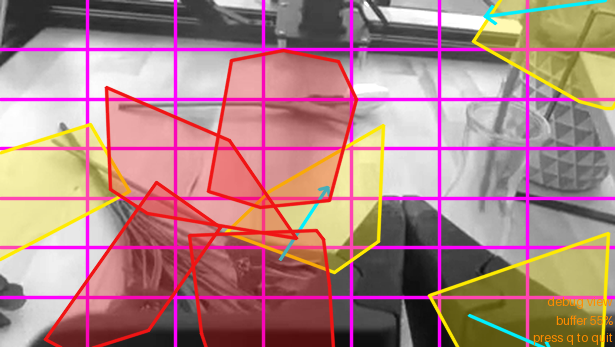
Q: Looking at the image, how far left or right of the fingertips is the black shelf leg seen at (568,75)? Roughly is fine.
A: 15 centimeters right
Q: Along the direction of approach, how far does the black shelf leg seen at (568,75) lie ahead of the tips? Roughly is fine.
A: about 26 centimeters
